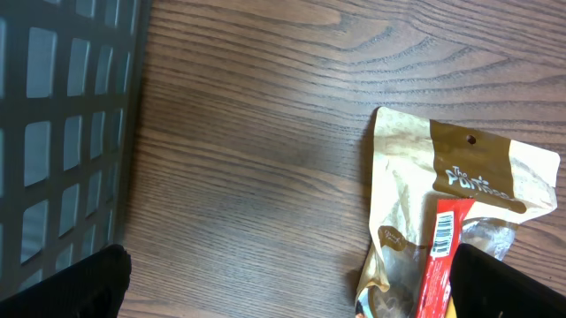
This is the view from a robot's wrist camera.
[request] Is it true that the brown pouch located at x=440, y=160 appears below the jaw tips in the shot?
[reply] nope
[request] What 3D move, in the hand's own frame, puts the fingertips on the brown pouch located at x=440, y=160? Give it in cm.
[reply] 11.6 centimeters to the right, 2.1 centimeters down and 11.9 centimeters forward
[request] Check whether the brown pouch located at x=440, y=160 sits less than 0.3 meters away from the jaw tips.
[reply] yep
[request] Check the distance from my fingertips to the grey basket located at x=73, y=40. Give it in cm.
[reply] 14.6 centimeters
